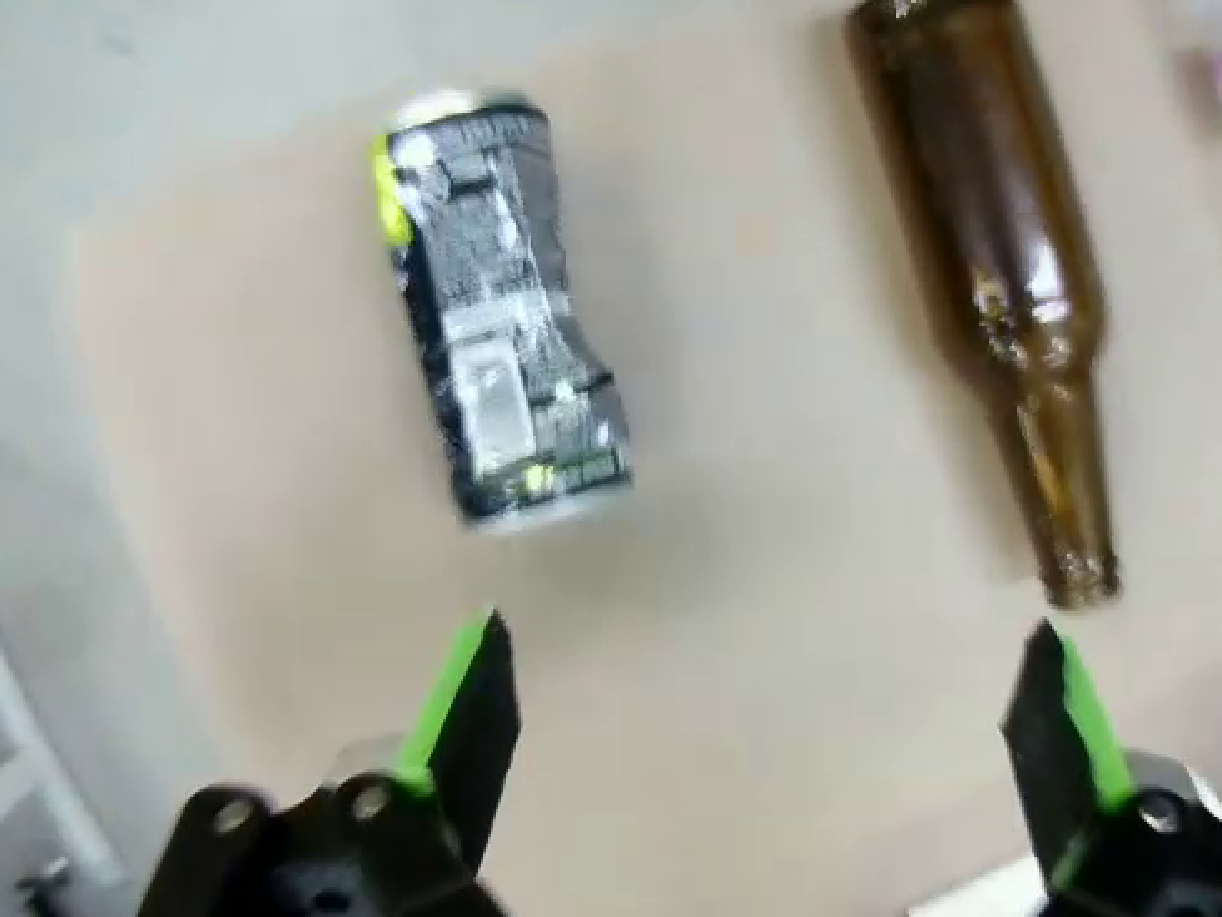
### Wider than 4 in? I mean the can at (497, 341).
Nope.

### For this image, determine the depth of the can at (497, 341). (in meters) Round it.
0.23 m.

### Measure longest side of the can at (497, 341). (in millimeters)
118 mm.

